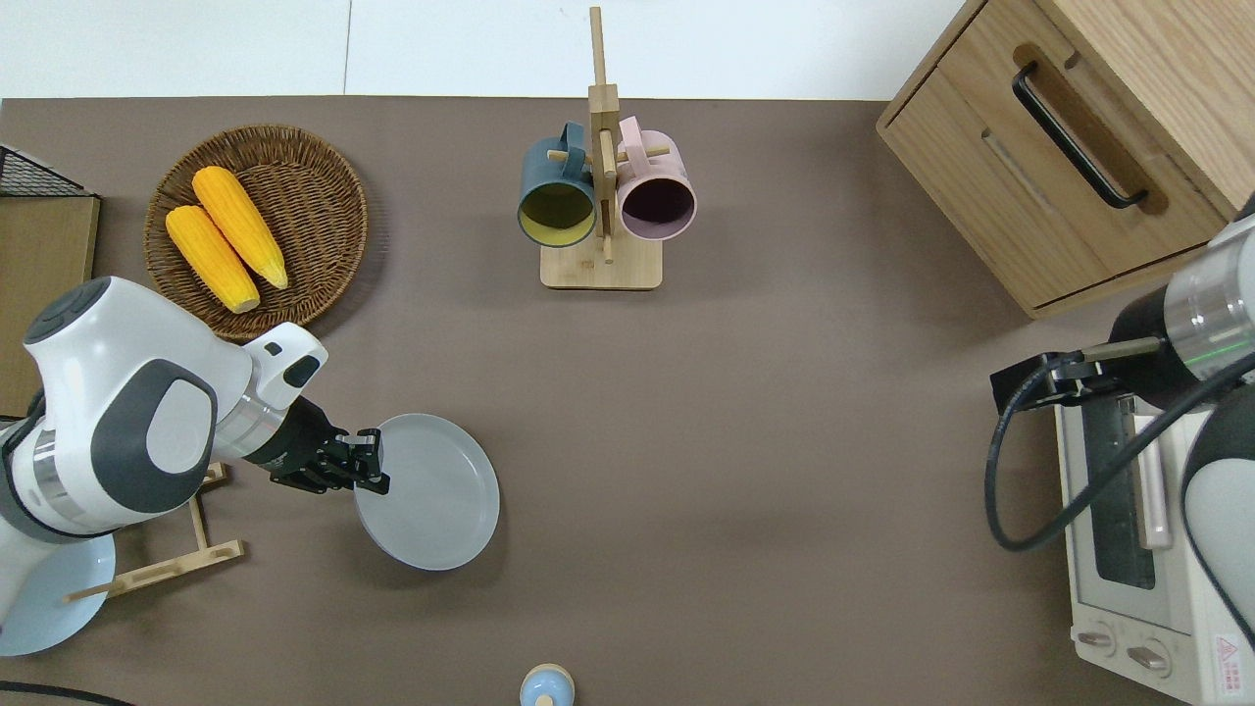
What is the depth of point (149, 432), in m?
0.464
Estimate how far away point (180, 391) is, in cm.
49.4
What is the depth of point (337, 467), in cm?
68.6
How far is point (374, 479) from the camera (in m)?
0.736
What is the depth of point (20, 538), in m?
0.479
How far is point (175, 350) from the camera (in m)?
0.516
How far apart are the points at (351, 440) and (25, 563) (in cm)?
25.3
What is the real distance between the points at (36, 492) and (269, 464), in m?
0.183
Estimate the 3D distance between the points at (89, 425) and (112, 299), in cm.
9.4
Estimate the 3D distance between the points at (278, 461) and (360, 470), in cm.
10.0
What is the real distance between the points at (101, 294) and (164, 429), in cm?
10.6
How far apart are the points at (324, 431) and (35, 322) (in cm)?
23.6
